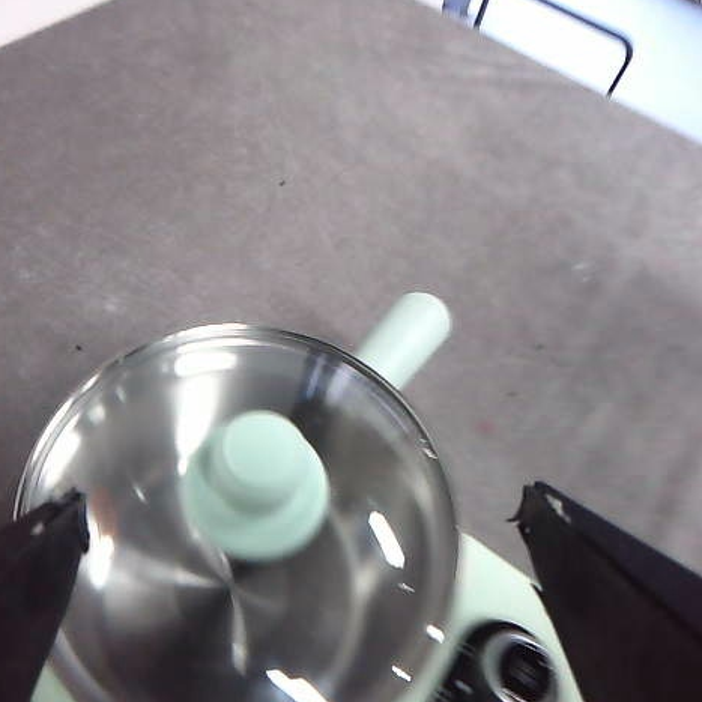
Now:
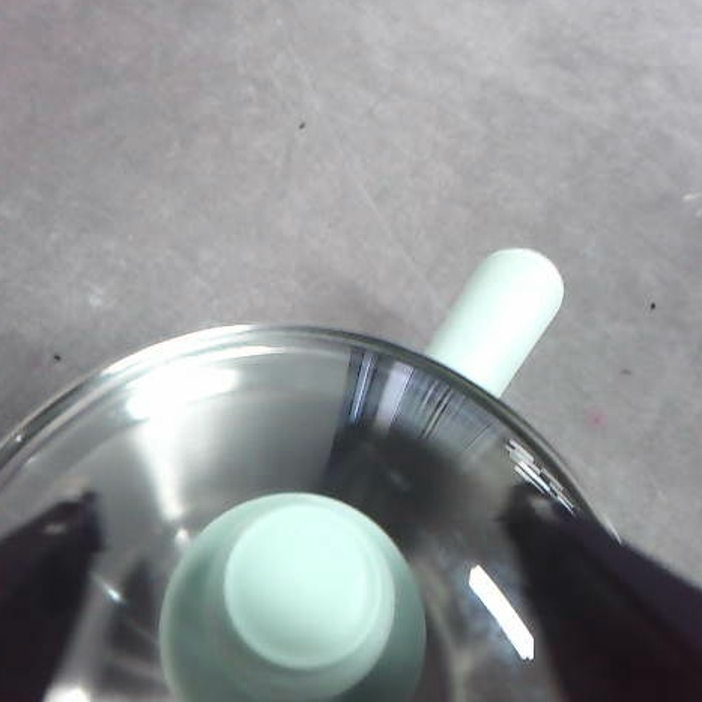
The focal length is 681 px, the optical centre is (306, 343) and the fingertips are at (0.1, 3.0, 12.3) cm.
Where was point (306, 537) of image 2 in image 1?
[266, 427]
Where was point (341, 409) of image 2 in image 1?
[299, 390]
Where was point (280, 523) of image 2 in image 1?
[253, 420]
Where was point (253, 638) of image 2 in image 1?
[236, 468]
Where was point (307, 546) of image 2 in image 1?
[267, 431]
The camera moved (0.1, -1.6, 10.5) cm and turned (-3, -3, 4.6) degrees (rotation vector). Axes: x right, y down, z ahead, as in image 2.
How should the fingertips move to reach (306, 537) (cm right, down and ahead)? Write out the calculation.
Same point in image 1: (266, 427)
Lens distortion: small
Corrected for the turn = (266, 427) rotated by (3, 3, -4.6) degrees = (307, 392)
Disparity in y = 392 − 537 = -145 px
Pixels from centre = 392 − 343 = 49 px
Depth = (focal length × move down − pixels from centre × move ahead) ÷ disparity = (681 × (-1.6) − 49 × 10.5) ÷ (-145) = (-1089.6 − 514.5) ÷ (-145) = -1604.1 ÷ (-145) = 11.1 cm
Right of the camera = (x − centre x) × depth ÷ focal length = (306 − 306) × 11.1 ÷ 681 = 0.0 cm
Down from the camera = (y − centre y) × depth ÷ focal length = (537 − 343) × 11.1 ÷ 681 = 3.2 cm
Offset = (right, down, depth) − fingertips = (0.0, 3.2, 11.1) − (0.1, 3.0, 12.3) = (-0.1, 0.2, -1.2) cm
If I closed now, would that point be between the fingertips? yes
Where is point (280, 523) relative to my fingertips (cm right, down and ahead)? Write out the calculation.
Same point in image 1: (253, 420)
Lens distortion: small
Corrected for the turn = (253, 420) rotated by (3, 3, -4.6) degrees = (294, 386)
Disparity in y = 386 − 523 = -137 px
Pixels from centre = 386 − 343 = 43 px
Depth = (focal length × move down − pixels from centre × move ahead) ÷ disparity = (681 × (-1.6) − 43 × 10.5) ÷ (-137) = (-1089.6 − 451.5) ÷ (-137) = -1541.1 ÷ (-137) = 11.2 cm
Right of the camera = (x − centre x) × depth ÷ focal length = (280 − 306) × 11.2 ÷ 681 = -0.4 cm
Down from the camera = (y − centre y) × depth ÷ focal length = (523 − 343) × 11.2 ÷ 681 = 3.0 cm
Offset = (right, down, depth) − fingertips = (-0.4, 3.0, 11.2) − (0.1, 3.0, 12.3) = (-0.5, 0.0, -1.1) cm
If I closed now, would that point be between the fingertips? yes
